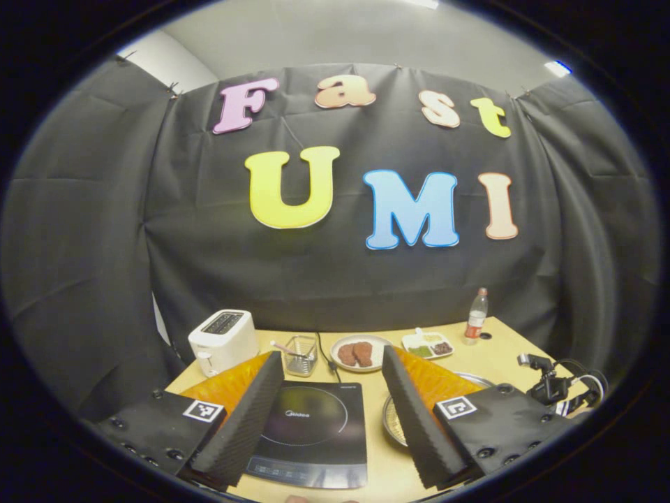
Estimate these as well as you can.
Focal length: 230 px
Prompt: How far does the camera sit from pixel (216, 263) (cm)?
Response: approximately 83.1 cm

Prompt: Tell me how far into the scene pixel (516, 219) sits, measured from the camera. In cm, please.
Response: approximately 78.9 cm

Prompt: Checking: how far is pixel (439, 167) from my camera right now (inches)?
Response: approximately 31.2 in

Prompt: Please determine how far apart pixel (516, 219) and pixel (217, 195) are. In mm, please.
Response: approximately 1344 mm

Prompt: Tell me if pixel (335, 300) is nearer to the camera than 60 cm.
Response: no

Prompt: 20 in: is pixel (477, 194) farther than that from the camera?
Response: yes

